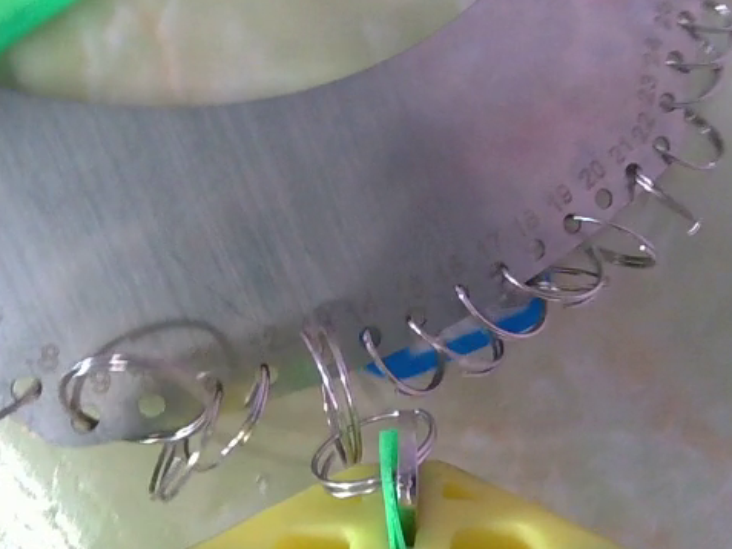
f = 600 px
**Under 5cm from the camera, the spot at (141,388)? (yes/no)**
no

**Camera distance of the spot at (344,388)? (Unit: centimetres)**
12.3cm

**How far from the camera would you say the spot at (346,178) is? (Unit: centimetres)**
11.6cm

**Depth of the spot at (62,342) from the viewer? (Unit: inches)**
4.1in

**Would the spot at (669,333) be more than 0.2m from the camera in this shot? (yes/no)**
no

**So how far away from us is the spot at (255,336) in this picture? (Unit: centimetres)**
11.3cm

